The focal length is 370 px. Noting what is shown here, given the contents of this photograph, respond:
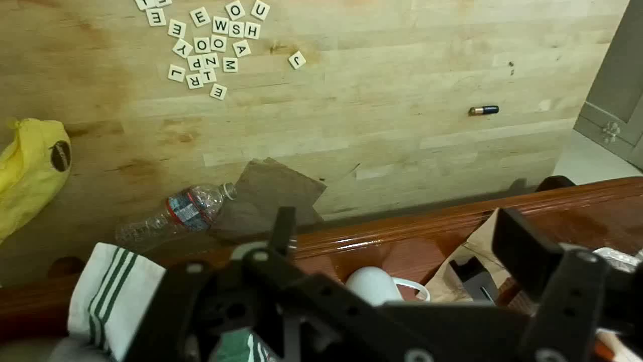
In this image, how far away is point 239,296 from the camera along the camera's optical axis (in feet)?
0.369

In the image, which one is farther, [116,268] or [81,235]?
[81,235]

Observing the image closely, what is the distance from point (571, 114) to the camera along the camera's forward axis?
0.705 m

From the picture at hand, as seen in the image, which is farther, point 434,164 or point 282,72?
point 434,164

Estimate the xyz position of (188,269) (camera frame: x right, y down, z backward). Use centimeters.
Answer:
(-3.9, 2.5, -10.5)

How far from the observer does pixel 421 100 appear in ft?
1.979

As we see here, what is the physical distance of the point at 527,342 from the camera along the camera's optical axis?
0.237 feet

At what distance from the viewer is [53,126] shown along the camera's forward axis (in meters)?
0.456

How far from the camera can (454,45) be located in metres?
0.562

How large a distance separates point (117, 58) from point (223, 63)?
5.00 inches

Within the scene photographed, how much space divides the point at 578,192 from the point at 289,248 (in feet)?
2.051

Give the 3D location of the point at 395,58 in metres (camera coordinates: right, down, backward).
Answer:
(0.105, -0.185, -0.549)

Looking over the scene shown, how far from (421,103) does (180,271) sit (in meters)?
0.563

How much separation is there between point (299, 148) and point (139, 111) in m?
0.236

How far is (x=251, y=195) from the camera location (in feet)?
2.065

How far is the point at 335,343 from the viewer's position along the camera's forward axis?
8.0 cm

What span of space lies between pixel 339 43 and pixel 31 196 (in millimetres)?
450

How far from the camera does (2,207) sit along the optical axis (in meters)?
0.453

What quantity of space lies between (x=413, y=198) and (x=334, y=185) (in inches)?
6.97

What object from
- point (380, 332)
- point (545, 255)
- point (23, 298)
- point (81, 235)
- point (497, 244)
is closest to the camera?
point (380, 332)

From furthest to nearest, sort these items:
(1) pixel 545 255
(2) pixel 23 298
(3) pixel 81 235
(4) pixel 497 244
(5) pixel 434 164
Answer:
(5) pixel 434 164, (3) pixel 81 235, (2) pixel 23 298, (4) pixel 497 244, (1) pixel 545 255

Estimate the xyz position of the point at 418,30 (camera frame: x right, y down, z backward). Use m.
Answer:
(0.136, -0.219, -0.533)
